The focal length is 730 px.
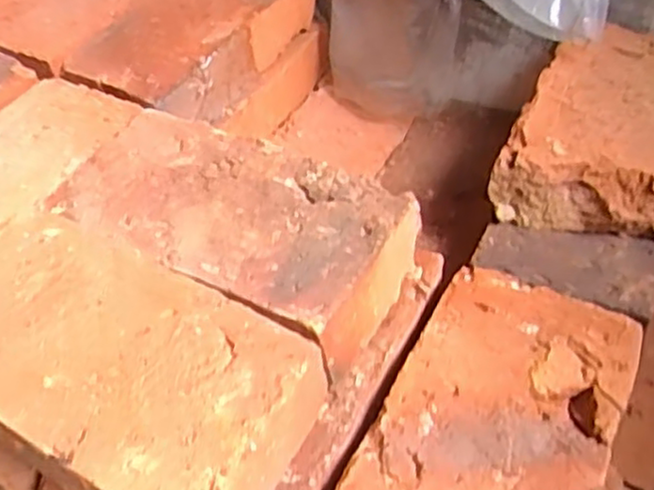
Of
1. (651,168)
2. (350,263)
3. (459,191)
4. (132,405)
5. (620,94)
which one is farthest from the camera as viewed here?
(459,191)

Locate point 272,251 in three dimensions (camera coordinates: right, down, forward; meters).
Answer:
(-0.026, 0.003, 0.349)

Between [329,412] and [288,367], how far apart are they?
0.190 feet

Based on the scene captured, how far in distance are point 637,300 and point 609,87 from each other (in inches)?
5.09

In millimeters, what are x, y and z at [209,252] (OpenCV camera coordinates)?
(-57, 3, 352)

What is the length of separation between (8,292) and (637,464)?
39.3 cm

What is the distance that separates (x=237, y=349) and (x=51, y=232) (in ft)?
0.416

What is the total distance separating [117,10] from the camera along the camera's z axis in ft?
1.698

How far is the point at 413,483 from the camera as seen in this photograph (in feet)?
1.079

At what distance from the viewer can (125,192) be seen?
1.277 ft

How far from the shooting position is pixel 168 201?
0.382 m

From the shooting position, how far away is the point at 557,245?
1.350ft

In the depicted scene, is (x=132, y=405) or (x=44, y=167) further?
(x=44, y=167)

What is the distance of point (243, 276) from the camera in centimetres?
34.1

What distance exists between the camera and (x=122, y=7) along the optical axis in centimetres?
51.9

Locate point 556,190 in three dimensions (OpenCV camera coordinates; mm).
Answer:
(125, -30, 399)

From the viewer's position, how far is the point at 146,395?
305 mm

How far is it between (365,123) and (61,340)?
1.015 ft

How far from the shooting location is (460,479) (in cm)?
32.7

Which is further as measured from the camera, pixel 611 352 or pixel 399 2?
pixel 399 2

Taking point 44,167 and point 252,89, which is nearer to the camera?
point 44,167

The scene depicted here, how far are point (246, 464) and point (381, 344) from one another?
4.39 inches

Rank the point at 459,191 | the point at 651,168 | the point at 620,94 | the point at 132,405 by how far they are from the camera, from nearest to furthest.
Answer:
the point at 132,405 → the point at 651,168 → the point at 620,94 → the point at 459,191
